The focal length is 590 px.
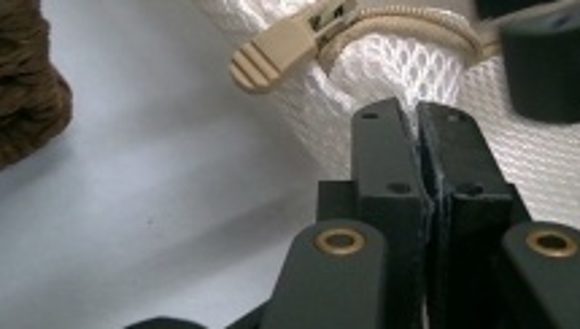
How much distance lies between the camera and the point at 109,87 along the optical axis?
0.500 feet

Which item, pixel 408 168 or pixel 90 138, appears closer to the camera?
pixel 408 168

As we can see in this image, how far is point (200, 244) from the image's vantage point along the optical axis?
13.5cm

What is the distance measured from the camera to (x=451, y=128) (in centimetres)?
9.3

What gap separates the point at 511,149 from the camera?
0.521ft

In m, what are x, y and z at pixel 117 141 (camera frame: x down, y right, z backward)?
(-0.006, -0.041, -0.144)

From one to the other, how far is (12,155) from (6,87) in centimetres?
1.8

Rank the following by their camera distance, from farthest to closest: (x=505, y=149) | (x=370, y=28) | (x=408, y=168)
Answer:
(x=505, y=149)
(x=370, y=28)
(x=408, y=168)

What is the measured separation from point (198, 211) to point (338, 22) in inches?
2.21

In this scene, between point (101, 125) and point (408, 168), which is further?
point (101, 125)

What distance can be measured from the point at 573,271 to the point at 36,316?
0.333 ft

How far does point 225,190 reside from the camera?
143mm

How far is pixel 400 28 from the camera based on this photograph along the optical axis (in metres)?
0.114

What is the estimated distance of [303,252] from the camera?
0.224ft

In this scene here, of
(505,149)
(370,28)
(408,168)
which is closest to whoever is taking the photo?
(408,168)

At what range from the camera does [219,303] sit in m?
0.129

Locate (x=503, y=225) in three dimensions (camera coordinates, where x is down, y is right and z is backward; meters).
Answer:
(0.008, 0.028, -0.075)

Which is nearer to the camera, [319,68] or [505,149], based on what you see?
[319,68]

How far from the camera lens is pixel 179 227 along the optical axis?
0.446 ft

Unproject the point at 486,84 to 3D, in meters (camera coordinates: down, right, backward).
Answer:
(-0.023, 0.058, -0.166)

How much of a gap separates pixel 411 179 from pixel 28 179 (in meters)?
0.093

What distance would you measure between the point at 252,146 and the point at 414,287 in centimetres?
7.9

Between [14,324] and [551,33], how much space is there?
0.392 feet
